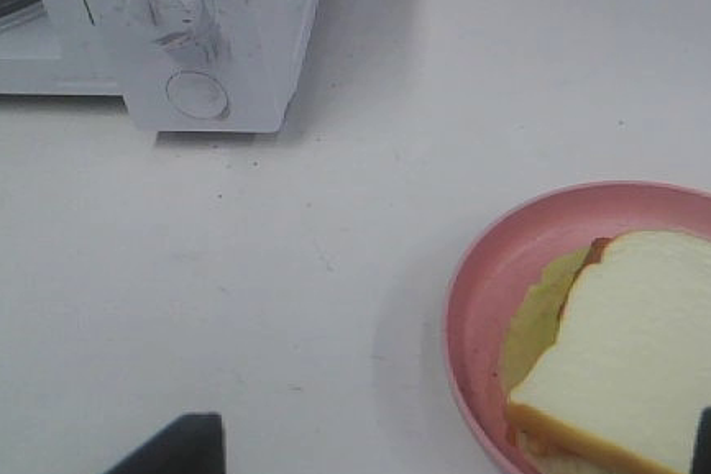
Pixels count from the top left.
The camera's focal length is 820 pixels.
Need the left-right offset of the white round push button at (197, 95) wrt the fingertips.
From here, 150 mm to the left.
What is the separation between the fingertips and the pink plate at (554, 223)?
About 352 mm straight-line.
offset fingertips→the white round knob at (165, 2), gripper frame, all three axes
Move 147 mm to the left, 42 mm up and 355 mm forward.
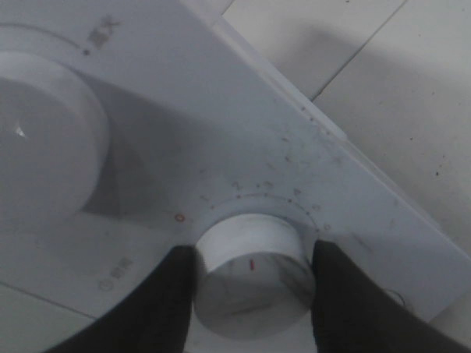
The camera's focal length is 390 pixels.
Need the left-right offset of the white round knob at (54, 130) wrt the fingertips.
From here, 41 mm to the left.
